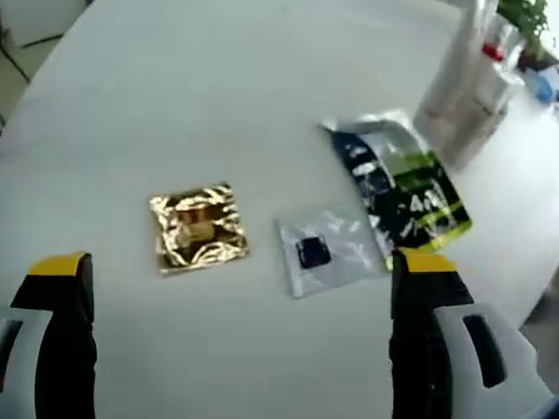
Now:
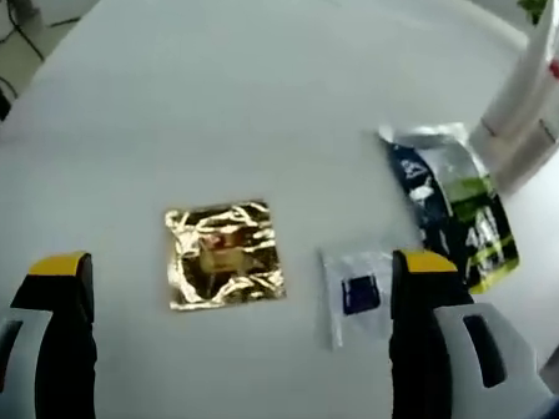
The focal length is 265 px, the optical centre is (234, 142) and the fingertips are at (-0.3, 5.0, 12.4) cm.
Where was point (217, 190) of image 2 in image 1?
[190, 178]
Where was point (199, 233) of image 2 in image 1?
[177, 212]
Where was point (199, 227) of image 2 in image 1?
[177, 207]
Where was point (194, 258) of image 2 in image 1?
[175, 232]
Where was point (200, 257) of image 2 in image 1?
[180, 230]
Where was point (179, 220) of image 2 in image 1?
[161, 203]
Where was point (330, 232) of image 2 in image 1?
[284, 204]
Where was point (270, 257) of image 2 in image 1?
[234, 226]
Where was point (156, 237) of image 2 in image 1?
[144, 219]
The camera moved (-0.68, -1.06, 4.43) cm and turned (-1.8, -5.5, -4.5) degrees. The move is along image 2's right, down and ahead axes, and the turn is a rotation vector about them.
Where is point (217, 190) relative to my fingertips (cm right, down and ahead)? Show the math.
Same point in image 1: (190, 178)
Lens distortion: small
With the camera's turn undone = (190, 178) rotated by (1.8, 5.5, 4.5) degrees = (214, 167)
Shift in y = 167 − 190 = -23 px
Pixels from centre = 167 − 142 = 25 px
Depth = (focal length × move down − pixels from centre × move ahead) ÷ shift = (265 × (-1.06) − 25 × 4.43) ÷ (-23) = (-280.9 − 110.75) ÷ (-23) = -391.65 ÷ (-23) = 17.0 cm
Right of the camera = (x − centre x) × depth ÷ focal length = (217 − 234) × 17.0 ÷ 265 = -1.1 cm
Down from the camera = (y − centre y) × depth ÷ focal length = (190 − 142) × 17.0 ÷ 265 = 3.1 cm
Offset = (right, down, depth) − fingertips = (-1.1, 3.1, 17.0) − (-0.3, 5.0, 12.4) = (-0.8, -1.9, 4.6) cm
Would the fingertips close on that exact spot? no
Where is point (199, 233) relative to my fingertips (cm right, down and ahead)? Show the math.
Same point in image 1: (177, 212)
Lens distortion: small
With the camera's turn undone = (177, 212) rotated by (1.8, 5.5, 4.5) degrees = (199, 199)
Shift in y = 199 − 233 = -34 px
Pixels from centre = 199 − 142 = 57 px
Depth = (focal length × move down − pixels from centre × move ahead) ÷ shift = (265 × (-1.06) − 57 × 4.43) ÷ (-34) = (-280.9 − 252.51) ÷ (-34) = -533.41 ÷ (-34) = 15.7 cm
Right of the camera ≈ -2.2 cm
Down from the camera ≈ 5.7 cm
Offset = (right, down, depth) − fingertips = (-2.2, 5.7, 15.7) − (-0.3, 5.0, 12.4) = (-1.9, 0.7, 3.3) cm
Would the fingertips close on that exact spot? no
